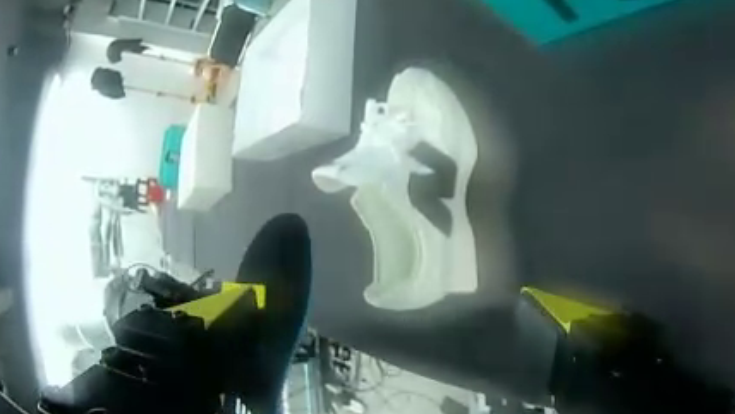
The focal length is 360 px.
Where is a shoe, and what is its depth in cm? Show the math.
Location: (409, 165)
Edges: (369, 101), (454, 293)
Size in the image = √((454 − 369)² + (293 − 101)²) = 210 px
True size ≈ 24.2 cm
Depth = focal length × true size / size in the image = 360 × 24.2 / 210 = 41.5 cm
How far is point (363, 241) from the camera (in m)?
0.557
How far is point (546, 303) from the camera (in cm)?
9.0
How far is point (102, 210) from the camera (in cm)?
129.1
